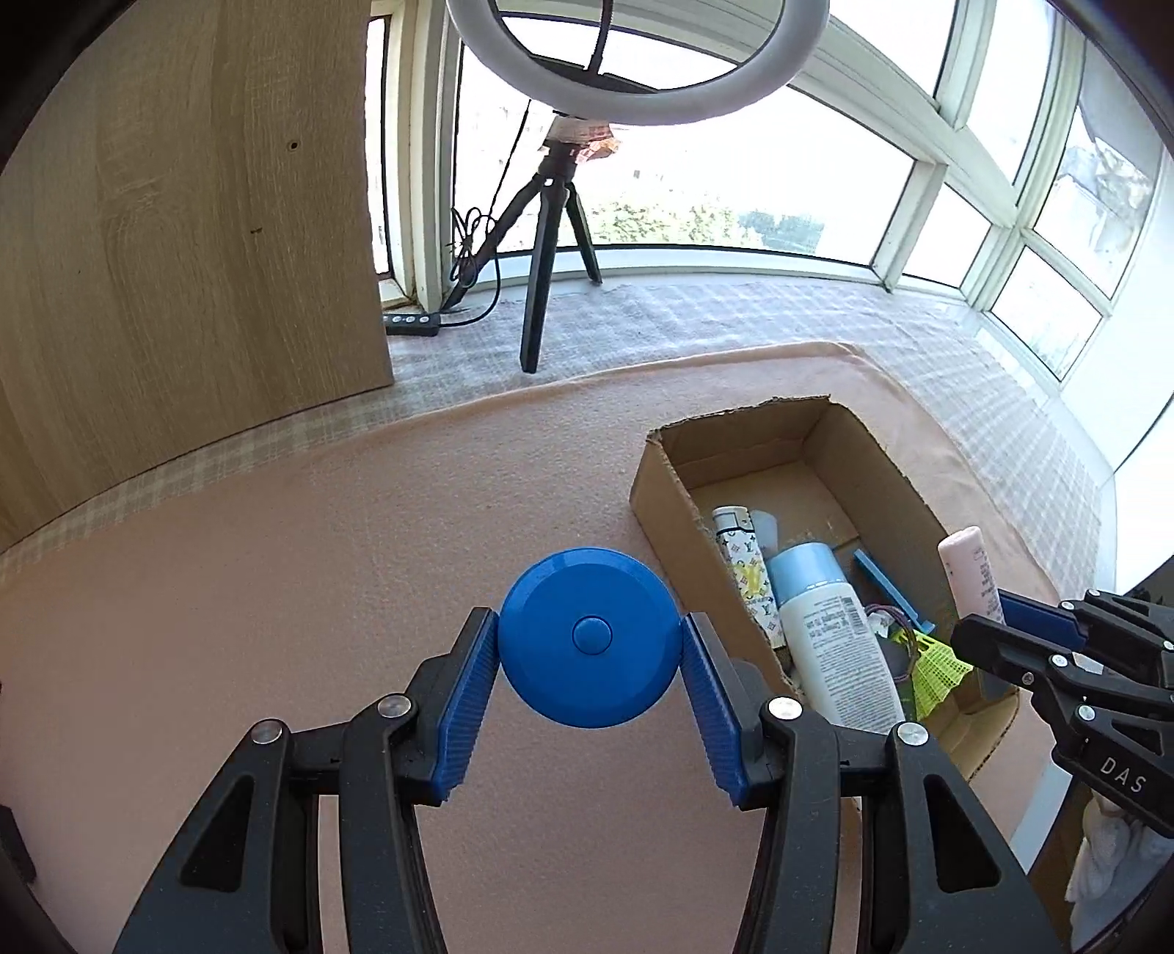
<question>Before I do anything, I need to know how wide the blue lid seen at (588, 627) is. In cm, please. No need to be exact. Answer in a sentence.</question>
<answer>A grasp on the blue lid seen at (588, 627) requires a jaw opening of about 5cm.</answer>
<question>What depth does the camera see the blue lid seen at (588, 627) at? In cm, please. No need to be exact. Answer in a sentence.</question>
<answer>From the lens, the blue lid seen at (588, 627) is about 11cm away.</answer>
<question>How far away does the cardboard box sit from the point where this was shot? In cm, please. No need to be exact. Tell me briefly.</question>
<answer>The depth of the cardboard box is 33cm.</answer>
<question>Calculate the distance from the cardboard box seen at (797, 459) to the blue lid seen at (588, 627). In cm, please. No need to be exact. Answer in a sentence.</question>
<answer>The distance of the cardboard box seen at (797, 459) from the blue lid seen at (588, 627) is about 28cm.</answer>
